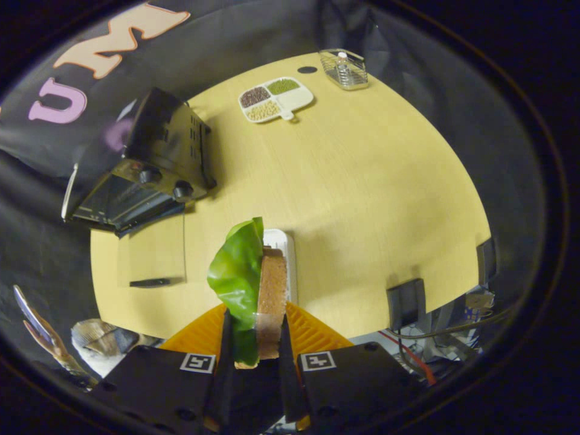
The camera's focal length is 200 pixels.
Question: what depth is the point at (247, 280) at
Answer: 11.1 centimeters

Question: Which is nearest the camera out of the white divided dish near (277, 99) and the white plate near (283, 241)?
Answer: the white plate

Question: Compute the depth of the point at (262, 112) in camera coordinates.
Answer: 38.4 centimeters

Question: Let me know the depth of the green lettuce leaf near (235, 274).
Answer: 11.1 centimeters

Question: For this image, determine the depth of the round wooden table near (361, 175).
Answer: 31.3 centimeters

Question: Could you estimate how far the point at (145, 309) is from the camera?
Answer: 34.1 centimeters

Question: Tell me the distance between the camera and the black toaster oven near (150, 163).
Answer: 21.8 centimeters

